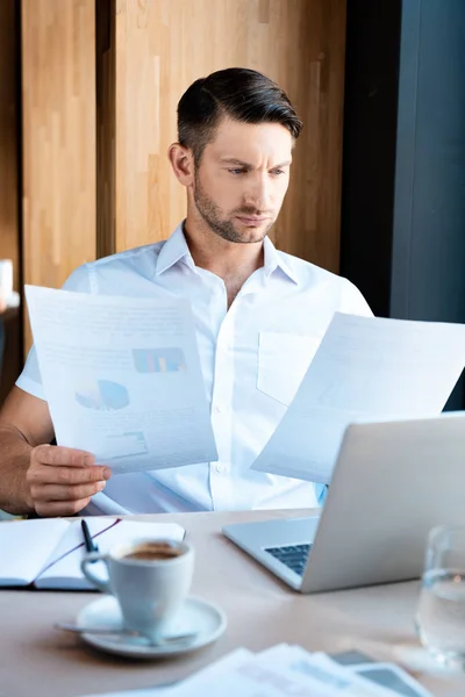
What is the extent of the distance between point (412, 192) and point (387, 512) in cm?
159

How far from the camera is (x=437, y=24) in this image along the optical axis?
2.34m

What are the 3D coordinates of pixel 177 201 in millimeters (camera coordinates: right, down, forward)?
(-161, -429, 2500)

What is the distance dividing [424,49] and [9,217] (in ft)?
4.78

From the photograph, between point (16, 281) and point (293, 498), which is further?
point (16, 281)

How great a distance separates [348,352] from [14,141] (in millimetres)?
1981

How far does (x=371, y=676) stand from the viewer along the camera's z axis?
30.3 inches

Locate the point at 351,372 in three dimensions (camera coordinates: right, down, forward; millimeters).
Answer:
(186, 37, 1340)

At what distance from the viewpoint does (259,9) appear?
2477 millimetres

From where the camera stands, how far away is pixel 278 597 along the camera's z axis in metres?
0.98

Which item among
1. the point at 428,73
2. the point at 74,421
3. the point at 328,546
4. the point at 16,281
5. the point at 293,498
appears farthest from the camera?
the point at 16,281

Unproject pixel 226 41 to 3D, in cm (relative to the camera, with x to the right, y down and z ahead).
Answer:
(-2, -88, 247)

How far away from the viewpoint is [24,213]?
9.15 ft

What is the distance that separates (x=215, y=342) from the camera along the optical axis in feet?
5.70

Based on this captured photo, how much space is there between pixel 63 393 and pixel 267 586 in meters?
0.41

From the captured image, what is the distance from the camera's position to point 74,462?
1234 millimetres

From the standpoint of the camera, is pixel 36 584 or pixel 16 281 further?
pixel 16 281

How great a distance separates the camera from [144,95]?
7.95 ft

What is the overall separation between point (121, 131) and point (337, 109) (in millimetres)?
662

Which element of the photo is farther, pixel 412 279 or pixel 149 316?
pixel 412 279

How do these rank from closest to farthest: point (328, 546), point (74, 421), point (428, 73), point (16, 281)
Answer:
point (328, 546), point (74, 421), point (428, 73), point (16, 281)

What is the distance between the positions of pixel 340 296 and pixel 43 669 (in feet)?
4.01

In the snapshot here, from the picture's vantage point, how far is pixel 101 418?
1.23 metres
